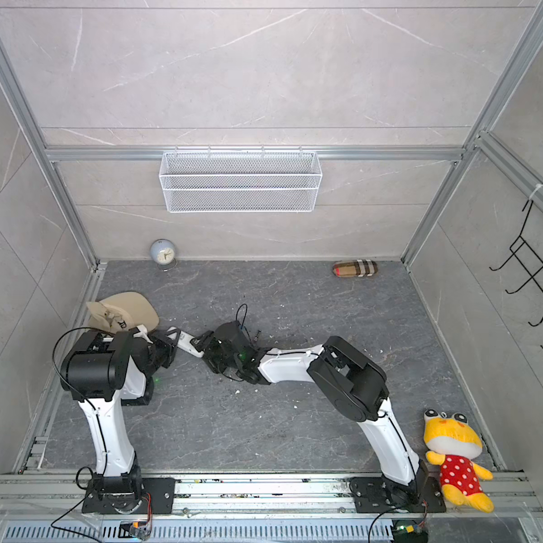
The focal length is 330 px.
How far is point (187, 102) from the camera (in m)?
0.841
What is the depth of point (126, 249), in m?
1.221
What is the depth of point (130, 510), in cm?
71.6
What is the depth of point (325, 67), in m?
0.783
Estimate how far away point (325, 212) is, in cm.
110.8
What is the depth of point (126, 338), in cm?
61.3
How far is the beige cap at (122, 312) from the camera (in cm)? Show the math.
Opposite edges: (90, 313), (155, 310)
Physical size ≈ 19.5 cm
Size in pixels = √((155 − 90)² + (313 − 310)²) = 65 px
Depth = focal length × physical size / size in pixels = 330 × 19.5 / 65 = 99.0 cm
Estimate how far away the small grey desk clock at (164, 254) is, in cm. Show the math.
Opposite edges: (158, 238), (169, 271)
Physical size ≈ 12.5 cm
Size in pixels = √((169 − 158)² + (271 − 238)²) = 35 px
Depth = focal length × physical size / size in pixels = 330 × 12.5 / 35 = 117.9 cm
